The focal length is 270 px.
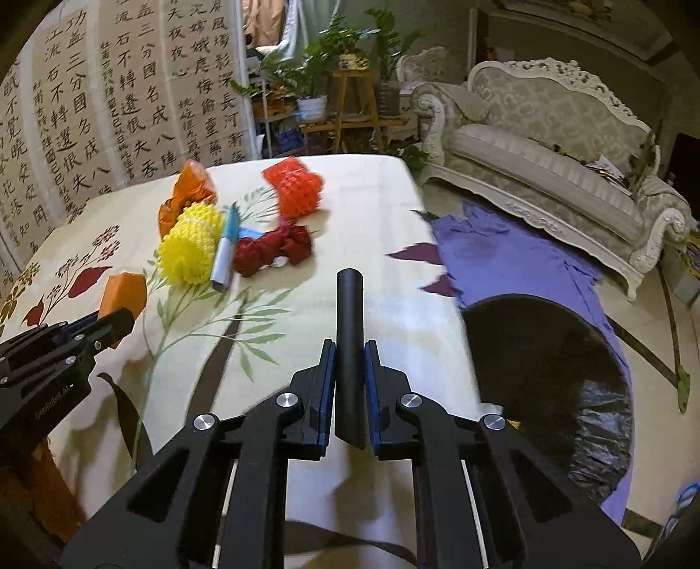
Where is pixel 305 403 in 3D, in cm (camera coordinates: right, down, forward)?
(-1.5, 3.9, 8.1)

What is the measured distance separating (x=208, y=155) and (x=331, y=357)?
120.1cm

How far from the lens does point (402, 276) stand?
0.20m

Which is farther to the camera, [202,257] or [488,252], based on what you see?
[488,252]

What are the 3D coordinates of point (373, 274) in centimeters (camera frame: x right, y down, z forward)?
(1.7, -0.6, 20.4)

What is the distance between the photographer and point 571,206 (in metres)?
1.03

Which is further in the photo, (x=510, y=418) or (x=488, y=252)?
(x=488, y=252)

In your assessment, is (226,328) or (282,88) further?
(282,88)

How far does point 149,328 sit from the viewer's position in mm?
169

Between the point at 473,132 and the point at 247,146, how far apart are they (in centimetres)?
122.1

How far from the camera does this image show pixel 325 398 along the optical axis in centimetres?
8.5

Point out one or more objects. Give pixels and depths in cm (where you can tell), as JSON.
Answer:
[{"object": "yellow foam net", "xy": [190, 249]}, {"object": "purple cloth", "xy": [516, 258], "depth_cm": 114.6}, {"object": "sofa", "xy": [546, 143]}, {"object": "red foam net", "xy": [295, 188]}, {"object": "calligraphy screen", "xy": [88, 109]}, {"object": "dark red wrapper", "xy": [273, 249], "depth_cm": 19.9}]

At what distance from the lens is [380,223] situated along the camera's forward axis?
0.829 ft

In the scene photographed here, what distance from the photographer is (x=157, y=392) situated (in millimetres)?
133

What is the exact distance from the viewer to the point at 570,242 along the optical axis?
3.662 ft

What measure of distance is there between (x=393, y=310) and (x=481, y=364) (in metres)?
0.20

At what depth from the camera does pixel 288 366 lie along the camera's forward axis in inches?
6.02

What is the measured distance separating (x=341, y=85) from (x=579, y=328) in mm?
1302
